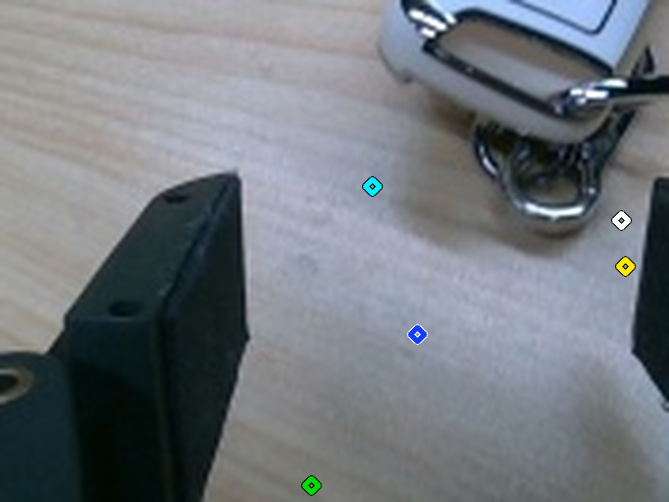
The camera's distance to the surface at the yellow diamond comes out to 12.7 cm.
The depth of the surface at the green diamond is 11.9 cm.
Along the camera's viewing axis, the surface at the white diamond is 13.0 cm out.
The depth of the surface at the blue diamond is 12.7 cm.
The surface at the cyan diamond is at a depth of 13.9 cm.
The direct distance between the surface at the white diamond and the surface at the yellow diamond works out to 0.8 cm.
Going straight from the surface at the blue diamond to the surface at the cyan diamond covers 2.7 cm.
